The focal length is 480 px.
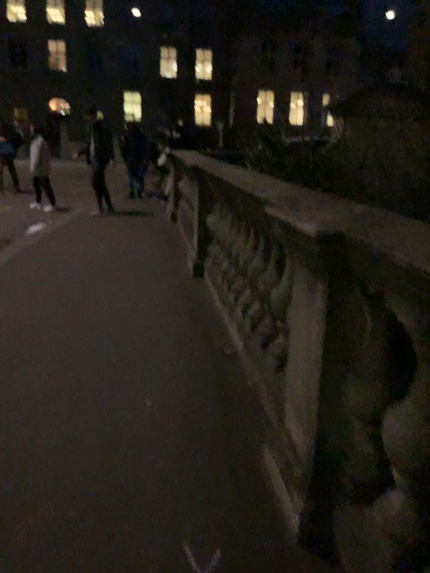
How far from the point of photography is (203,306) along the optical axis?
3867mm

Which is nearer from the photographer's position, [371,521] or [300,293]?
[371,521]

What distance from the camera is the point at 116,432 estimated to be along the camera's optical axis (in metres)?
2.22

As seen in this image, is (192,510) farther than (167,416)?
No

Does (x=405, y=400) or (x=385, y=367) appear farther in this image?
(x=385, y=367)

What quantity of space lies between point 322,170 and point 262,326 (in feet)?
4.86

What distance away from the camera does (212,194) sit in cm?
409

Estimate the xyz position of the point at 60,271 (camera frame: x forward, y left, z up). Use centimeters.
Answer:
(483, 155, 9)

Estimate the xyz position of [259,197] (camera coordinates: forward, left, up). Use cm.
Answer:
(225, -21, 39)

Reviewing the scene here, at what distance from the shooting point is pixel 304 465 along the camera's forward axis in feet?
5.46

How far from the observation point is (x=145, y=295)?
4113 mm

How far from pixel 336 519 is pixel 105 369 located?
1.65 m

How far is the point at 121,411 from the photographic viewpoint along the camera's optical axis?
2.38 m

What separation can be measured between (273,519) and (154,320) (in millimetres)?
2055

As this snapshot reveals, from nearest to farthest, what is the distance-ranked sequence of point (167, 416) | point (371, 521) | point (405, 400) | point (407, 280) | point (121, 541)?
1. point (407, 280)
2. point (405, 400)
3. point (371, 521)
4. point (121, 541)
5. point (167, 416)

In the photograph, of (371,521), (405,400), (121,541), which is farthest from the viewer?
(121,541)

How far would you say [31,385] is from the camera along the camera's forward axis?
264 centimetres

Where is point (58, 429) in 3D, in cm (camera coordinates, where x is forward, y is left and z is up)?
(223, 72, -69)

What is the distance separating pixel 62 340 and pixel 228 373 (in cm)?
118

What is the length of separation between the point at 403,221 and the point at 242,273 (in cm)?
187

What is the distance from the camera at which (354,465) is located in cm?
152

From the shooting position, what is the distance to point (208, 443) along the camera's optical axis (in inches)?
84.6

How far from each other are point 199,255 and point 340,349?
3214mm
